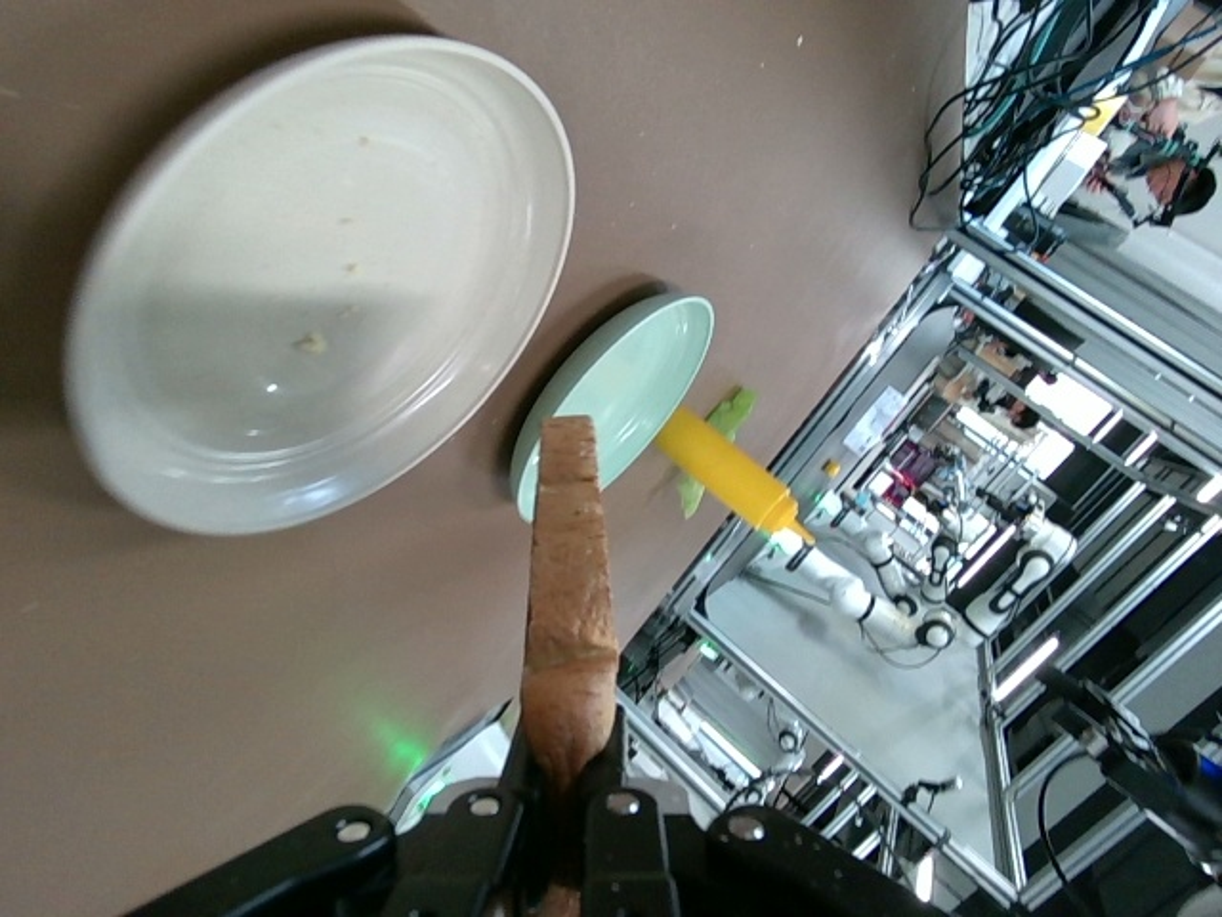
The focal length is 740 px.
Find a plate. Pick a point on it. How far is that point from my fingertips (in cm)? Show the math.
Where the fingertips would meet: at (571, 746), depth ~ 16.4 cm
Plate: at (319, 276), depth ~ 25.7 cm
Ahead = object depth - fingertip depth = 25.7 - 16.4 = 9.3 cm
Right of the fingertips ~ -9.4 cm
Down from the fingertips ~ -12.9 cm
Straight-line distance = sqrt(ahead**2 + right**2 + down**2) = sqrt(9.3**2 + (-9.4)**2 + (-12.9)**2) = 18.5 cm
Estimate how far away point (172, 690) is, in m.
0.371
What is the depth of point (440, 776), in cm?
96.1
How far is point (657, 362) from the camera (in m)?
0.571
